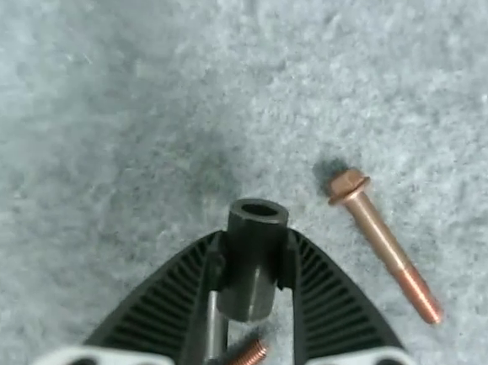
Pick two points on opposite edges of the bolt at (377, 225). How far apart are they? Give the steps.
True size ≈ 6.3 cm
Endpoints: (336, 175), (430, 290)
Apparent size = √((430 − 336)² + (290 − 175)²) = 149 px
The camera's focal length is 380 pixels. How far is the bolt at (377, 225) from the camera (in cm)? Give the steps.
Distance from the camera = focal length × true size ÷ apparent size = 380 × 6.3 ÷ 149 = 16.1 cm
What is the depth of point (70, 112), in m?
0.19
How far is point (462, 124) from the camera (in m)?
0.16
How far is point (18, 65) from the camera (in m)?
0.20
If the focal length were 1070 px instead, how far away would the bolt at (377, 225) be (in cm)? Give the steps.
Distance from the camera = focal length × true size ÷ apparent size = 1070 × 6.3 ÷ 149 = 45.2 cm
